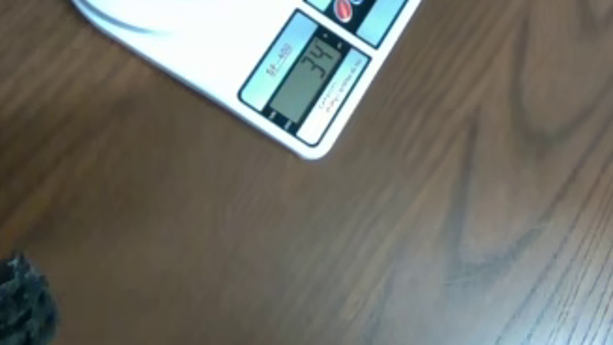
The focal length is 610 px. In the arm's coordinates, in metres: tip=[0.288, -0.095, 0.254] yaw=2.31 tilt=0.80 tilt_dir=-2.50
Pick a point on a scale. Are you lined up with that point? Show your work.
Scale: pixel (280, 42)
Spot straight below the gripper: (292, 301)
Offset right in the picture: about -0.012 m
Offset up in the picture: about 0.145 m
Picture right, in the arm's axes = (cos(yaw), sin(yaw)) = (cos(2.31), sin(2.31)) = (-0.674, 0.739)
Picture up, in the arm's axes = (-sin(yaw), cos(yaw)) = (-0.739, -0.674)
Move = offset right * picture right + offset up * picture up = -0.012 * (-0.674, 0.739) + 0.145 * (-0.739, -0.674) = (-0.099, -0.107) m
Target = tip + move = (0.288, -0.095) + (-0.099, -0.107) = (0.189, -0.202) m
Distance to move = sqrt((-0.099)^2 + (-0.107)^2) = 0.146 m
Lined up (within 0.02 m)? 0.146 >= 0.02, so no
